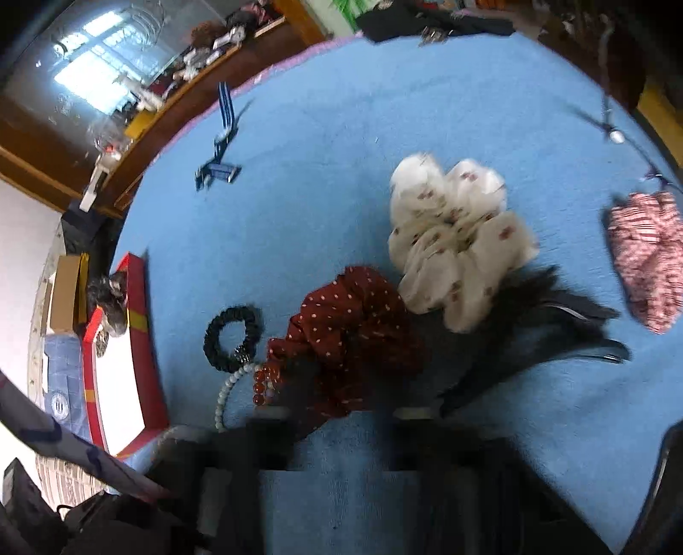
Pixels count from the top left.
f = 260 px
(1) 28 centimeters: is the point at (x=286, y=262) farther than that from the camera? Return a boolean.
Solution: False
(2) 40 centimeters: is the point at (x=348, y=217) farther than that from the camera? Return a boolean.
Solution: False
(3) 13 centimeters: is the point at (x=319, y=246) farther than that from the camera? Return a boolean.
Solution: True
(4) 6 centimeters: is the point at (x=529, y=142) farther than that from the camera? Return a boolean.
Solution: True
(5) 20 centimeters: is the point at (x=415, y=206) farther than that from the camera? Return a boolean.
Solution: False
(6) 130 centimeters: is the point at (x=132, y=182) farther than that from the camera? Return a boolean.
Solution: False
